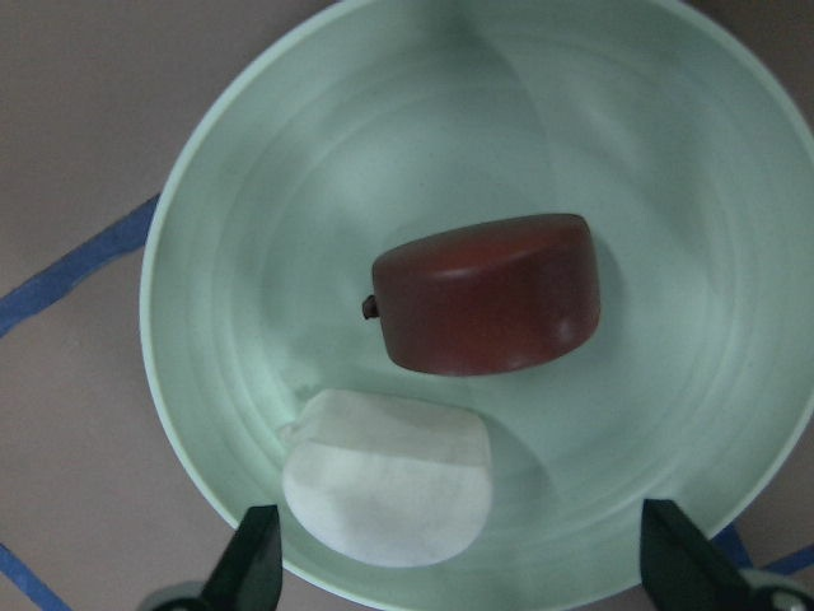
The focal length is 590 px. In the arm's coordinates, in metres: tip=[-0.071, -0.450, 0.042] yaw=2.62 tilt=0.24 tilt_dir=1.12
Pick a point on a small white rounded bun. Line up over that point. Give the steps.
Small white rounded bun: pixel (388, 479)
Going straight down, the gripper lands at: (453, 499)
Offset right in the image ~ -0.018 m
Offset up in the image ~ 0.006 m
Image right, in the arm's axes = (cos(yaw), sin(yaw)) = (cos(2.62), sin(2.62)) = (-0.867, 0.498)
Image up, in the arm's axes = (-sin(yaw), cos(yaw)) = (-0.498, -0.867)
Move = offset right * image right + offset up * image up = -0.018 * (-0.867, 0.498) + 0.006 * (-0.498, -0.867) = (0.013, -0.014) m
Target = tip + move = (-0.071, -0.450) + (0.013, -0.014) = (-0.058, -0.464) m
Distance to move = sqrt(0.013**2 + (-0.014)**2) = 0.019 m
Lined up before the move (within 0.02 m)? 0.019 < 0.02, so yes
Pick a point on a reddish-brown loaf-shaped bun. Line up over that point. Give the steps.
Reddish-brown loaf-shaped bun: pixel (489, 293)
Going straight down, the gripper lands at: (453, 499)
Offset right in the image ~ 0.008 m
Offset up in the image ~ 0.062 m
Image right, in the arm's axes = (cos(yaw), sin(yaw)) = (cos(2.62), sin(2.62)) = (-0.867, 0.498)
Image up, in the arm's axes = (-sin(yaw), cos(yaw)) = (-0.498, -0.867)
Move = offset right * image right + offset up * image up = 0.008 * (-0.867, 0.498) + 0.062 * (-0.498, -0.867) = (-0.038, -0.050) m
Target = tip + move = (-0.071, -0.450) + (-0.038, -0.050) = (-0.109, -0.500) m
Distance to move = sqrt((-0.038)**2 + (-0.050)**2) = 0.063 m
Lined up before the move (within 0.02 m)? 0.063 >= 0.02, so no
